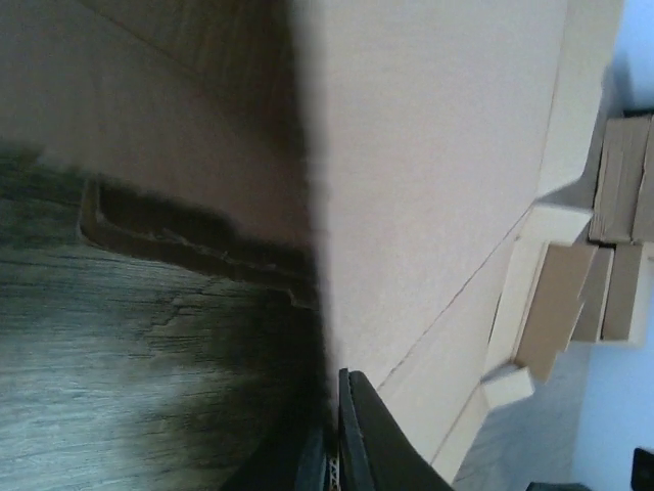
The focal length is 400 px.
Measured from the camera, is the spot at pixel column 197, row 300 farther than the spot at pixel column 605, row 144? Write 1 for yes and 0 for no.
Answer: 0
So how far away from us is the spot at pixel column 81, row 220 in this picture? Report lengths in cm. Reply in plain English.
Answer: The spot at pixel column 81, row 220 has a depth from the camera of 10.5 cm.
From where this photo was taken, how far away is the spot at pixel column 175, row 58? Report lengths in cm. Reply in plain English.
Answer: The photo places the spot at pixel column 175, row 58 at a depth of 11.0 cm.
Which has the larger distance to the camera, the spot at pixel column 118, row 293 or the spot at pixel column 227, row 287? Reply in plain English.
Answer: Out of the spot at pixel column 118, row 293 and the spot at pixel column 227, row 287, the one further from the camera is the spot at pixel column 227, row 287.
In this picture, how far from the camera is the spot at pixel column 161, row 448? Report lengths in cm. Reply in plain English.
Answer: As far as I can tell, the spot at pixel column 161, row 448 is 12.9 cm from the camera.
